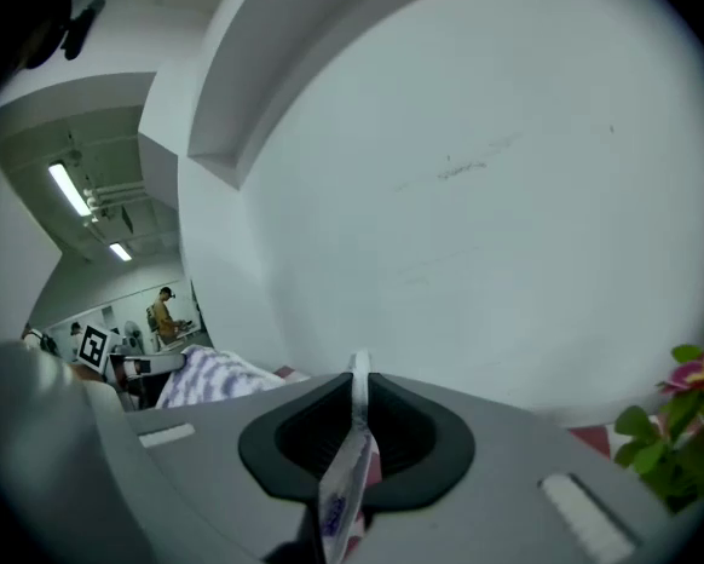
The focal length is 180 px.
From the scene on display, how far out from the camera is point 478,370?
0.187 m

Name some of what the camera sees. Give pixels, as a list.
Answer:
- flowers [685,429]

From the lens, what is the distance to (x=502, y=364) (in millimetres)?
166

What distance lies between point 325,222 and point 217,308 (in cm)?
41.6

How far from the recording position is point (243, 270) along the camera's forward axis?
52.4 centimetres

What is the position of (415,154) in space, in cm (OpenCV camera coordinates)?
(7.2, -14.9, 17.9)

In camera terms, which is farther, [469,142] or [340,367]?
[340,367]

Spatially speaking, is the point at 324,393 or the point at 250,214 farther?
the point at 250,214

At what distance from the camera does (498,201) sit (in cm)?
14.0

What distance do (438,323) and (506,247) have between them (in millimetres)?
119

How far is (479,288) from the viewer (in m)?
0.172

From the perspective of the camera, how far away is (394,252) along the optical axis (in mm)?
230

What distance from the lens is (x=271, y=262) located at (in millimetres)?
464

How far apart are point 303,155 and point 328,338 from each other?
36.3cm

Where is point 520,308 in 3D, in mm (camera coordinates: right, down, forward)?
(175, 27, 146)

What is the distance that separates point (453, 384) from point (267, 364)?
1.759 ft

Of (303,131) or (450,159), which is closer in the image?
(450,159)

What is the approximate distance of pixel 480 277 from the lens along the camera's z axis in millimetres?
169
